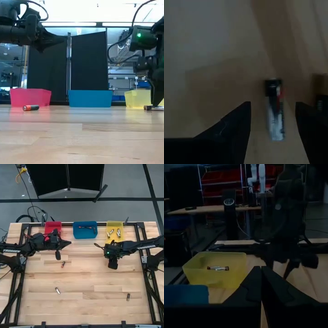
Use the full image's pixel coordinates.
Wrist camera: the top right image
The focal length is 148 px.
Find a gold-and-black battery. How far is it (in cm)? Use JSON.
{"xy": [323, 98], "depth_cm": 12.2}
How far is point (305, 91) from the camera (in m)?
0.128
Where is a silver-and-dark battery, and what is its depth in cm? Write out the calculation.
Location: (274, 109)
Edge pixels: (273, 78), (276, 140)
Span in the image = sqrt((276 - 273)^2 + (140 - 78)^2) = 62 px
Actual span ≈ 5.0 cm
Distance = focal length * actual span / span in the image = 148 * 5.0 / 62 = 11.9 cm
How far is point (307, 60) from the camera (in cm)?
12.6
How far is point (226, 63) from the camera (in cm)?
11.9
